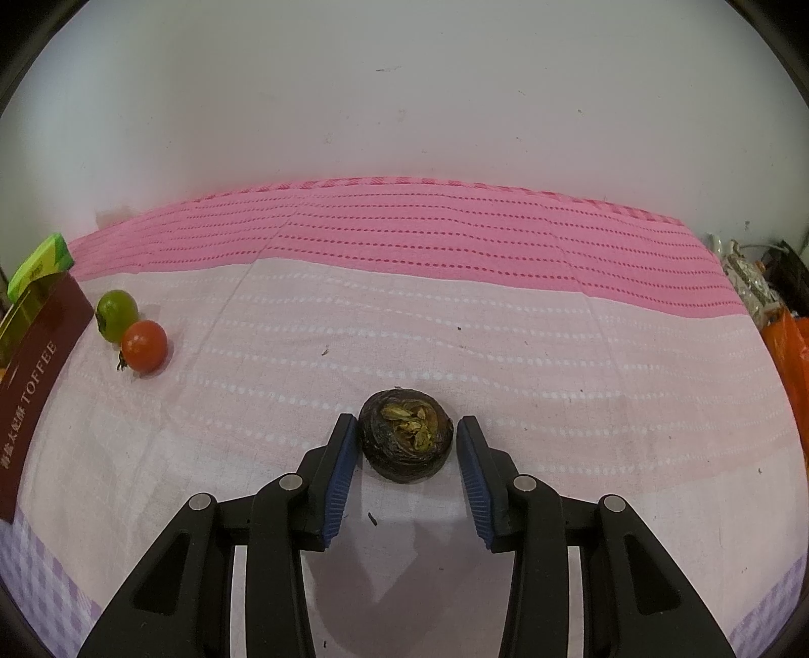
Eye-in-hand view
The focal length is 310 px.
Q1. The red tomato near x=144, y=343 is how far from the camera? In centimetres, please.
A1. 13.0

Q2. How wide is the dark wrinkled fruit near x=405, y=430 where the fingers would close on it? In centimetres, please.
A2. 3.4

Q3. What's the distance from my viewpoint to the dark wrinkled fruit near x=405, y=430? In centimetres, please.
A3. 10.8

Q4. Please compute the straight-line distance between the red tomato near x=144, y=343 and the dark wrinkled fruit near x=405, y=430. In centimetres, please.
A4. 15.2

